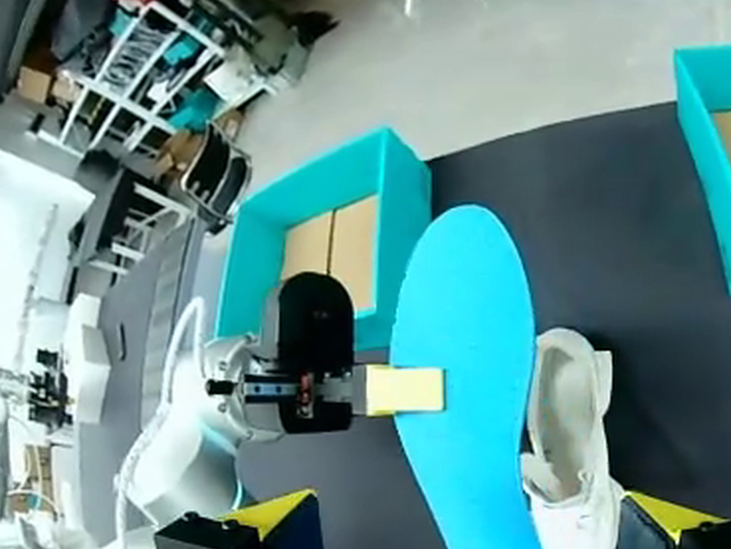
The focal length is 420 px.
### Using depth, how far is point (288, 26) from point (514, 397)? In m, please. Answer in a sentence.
It comes to 3.67 m.

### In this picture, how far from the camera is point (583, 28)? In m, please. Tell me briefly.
1.60 m, roughly.

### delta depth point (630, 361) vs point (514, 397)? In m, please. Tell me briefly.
Estimated 0.23 m.

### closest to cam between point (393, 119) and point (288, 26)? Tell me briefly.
Point (393, 119), I think.

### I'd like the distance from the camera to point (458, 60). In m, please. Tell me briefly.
About 2.00 m from the camera.

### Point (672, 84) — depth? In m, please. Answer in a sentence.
Its depth is about 1.23 m.

